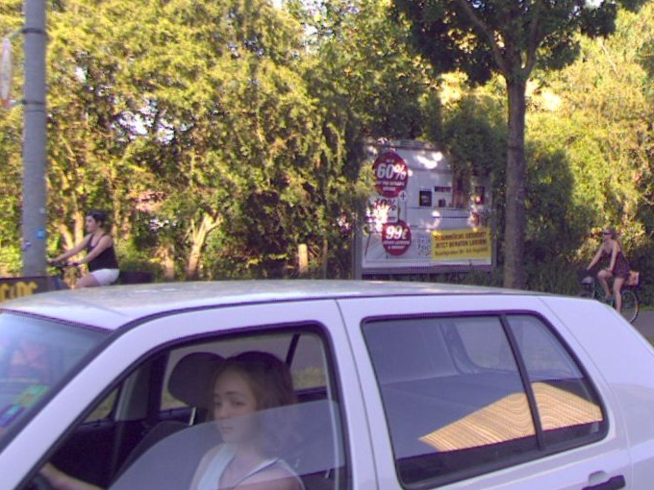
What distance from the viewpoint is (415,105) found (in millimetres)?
20768

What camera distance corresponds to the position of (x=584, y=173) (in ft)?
70.7

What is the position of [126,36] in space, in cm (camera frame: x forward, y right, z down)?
(1489, -296, -302)

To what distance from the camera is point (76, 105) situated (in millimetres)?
17071

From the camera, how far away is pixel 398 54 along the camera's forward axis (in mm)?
18725

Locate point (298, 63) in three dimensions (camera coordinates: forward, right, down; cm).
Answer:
(1749, -46, -316)

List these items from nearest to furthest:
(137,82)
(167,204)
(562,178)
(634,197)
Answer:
(137,82) → (167,204) → (562,178) → (634,197)

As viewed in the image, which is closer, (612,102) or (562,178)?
(562,178)

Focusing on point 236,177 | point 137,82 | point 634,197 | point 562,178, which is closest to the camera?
point 137,82

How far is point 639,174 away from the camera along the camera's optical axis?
2357 centimetres

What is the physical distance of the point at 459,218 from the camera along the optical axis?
850 inches

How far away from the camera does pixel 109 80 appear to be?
15703 mm

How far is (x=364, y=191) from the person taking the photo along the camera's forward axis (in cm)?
1843

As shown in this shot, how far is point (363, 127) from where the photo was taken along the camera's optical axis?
850 inches

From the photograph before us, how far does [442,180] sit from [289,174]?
437 centimetres

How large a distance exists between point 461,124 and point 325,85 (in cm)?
426

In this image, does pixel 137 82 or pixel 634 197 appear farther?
pixel 634 197

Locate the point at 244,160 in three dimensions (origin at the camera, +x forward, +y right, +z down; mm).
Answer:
(17592, -1434, -1470)

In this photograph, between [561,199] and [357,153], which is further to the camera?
[561,199]

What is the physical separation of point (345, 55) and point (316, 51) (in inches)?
25.9

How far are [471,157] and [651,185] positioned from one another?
500 centimetres

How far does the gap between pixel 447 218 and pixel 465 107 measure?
2.56 meters

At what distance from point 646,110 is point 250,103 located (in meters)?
10.4
